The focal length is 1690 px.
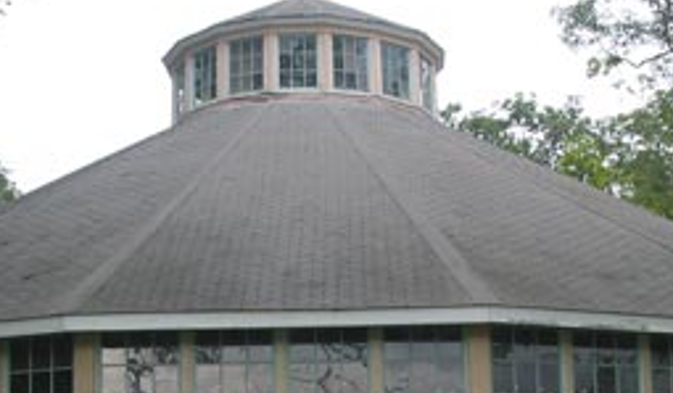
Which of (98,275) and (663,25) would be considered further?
(663,25)

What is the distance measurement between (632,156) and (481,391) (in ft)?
104

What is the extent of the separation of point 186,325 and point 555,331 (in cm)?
481

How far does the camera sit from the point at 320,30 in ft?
102

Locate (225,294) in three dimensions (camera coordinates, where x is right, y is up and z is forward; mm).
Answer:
(-1396, -1230, 21269)

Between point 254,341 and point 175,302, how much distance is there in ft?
3.84

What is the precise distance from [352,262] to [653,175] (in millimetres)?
24034

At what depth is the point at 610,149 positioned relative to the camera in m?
54.2

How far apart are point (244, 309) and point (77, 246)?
13.9ft

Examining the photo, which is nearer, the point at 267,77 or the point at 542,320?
the point at 542,320

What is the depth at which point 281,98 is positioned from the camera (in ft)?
101

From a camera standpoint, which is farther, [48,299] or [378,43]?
[378,43]

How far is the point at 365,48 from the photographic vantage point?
31.5 metres

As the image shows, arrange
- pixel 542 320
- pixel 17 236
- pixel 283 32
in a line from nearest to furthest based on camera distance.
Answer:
pixel 542 320, pixel 17 236, pixel 283 32

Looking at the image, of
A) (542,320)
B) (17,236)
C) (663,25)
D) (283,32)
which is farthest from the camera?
(663,25)

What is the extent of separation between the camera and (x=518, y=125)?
58.8 m

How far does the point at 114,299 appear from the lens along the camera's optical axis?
21.2 m

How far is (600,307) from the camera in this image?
2167cm

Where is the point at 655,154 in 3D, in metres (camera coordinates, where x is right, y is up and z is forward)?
(8.98, 1.19, 47.73)

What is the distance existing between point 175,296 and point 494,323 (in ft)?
13.2

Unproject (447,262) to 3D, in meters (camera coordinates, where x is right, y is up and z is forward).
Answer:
(1.45, -0.86, 22.09)

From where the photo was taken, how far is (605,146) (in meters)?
54.8

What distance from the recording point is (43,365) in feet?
71.6
